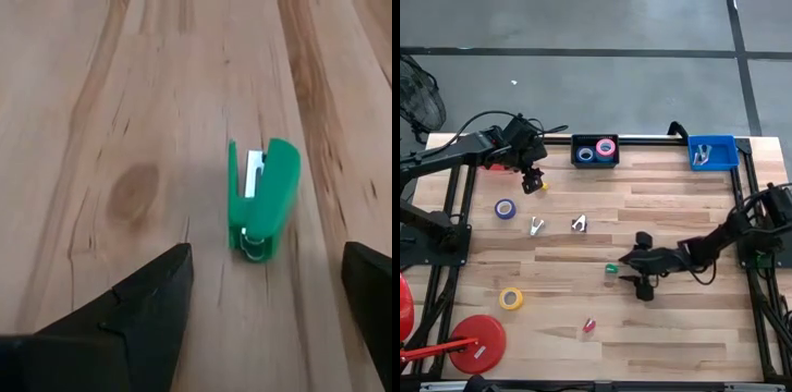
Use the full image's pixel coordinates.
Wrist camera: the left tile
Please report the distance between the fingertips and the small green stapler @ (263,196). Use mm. About 19 millimetres from the small green stapler @ (263,196).
